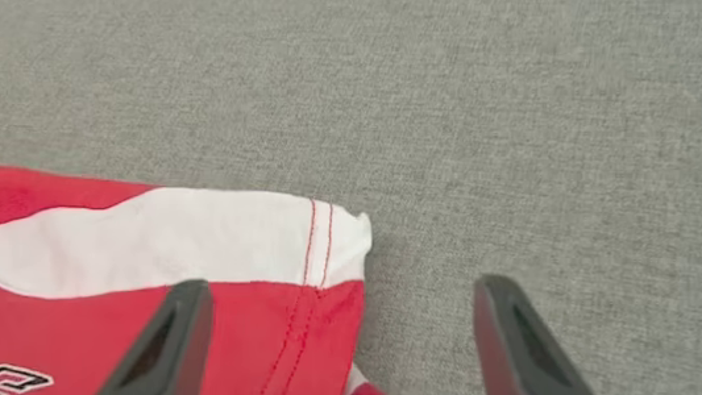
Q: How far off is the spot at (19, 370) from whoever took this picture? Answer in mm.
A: ~155 mm
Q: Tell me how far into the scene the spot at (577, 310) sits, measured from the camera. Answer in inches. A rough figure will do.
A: ~7 in
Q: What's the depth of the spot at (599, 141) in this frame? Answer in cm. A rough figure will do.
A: ~20 cm
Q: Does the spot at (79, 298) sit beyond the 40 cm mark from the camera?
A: no
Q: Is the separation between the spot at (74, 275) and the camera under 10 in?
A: yes
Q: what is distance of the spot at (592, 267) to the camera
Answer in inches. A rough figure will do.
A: ~7 in
